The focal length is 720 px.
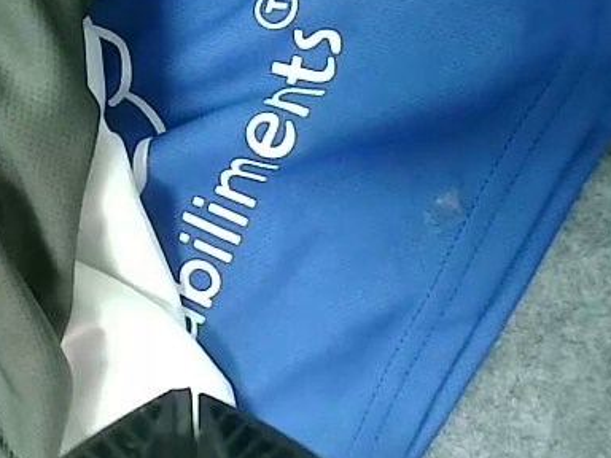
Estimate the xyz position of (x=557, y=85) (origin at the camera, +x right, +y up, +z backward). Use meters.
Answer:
(0.065, 0.037, -0.199)

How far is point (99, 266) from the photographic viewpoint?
20.5cm

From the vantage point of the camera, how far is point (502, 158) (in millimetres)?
206

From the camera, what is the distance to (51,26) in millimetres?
160

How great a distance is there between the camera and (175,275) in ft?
0.716

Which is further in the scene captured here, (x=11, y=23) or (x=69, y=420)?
(x=69, y=420)

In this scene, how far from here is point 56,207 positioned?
0.563ft

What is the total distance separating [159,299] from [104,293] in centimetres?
1.7

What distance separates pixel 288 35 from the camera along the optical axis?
0.202m

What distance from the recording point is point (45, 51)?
0.159m

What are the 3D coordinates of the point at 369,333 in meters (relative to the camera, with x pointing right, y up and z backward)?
(0.019, -0.031, -0.215)

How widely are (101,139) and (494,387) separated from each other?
0.134m

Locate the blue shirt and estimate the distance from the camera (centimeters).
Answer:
(412, 143), 20.4 centimeters

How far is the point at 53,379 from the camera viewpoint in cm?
18.3

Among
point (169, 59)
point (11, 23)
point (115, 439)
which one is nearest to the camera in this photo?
point (115, 439)

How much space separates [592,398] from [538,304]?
32 millimetres

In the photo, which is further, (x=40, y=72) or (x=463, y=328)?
(x=463, y=328)
